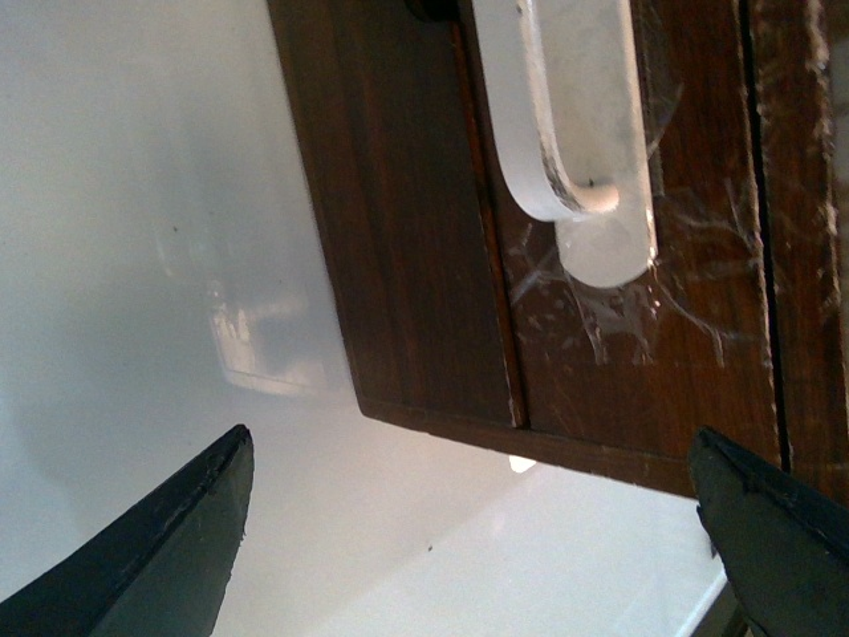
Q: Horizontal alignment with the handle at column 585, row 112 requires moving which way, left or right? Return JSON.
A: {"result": "right"}
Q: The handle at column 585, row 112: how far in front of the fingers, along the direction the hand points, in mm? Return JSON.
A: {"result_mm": 74}
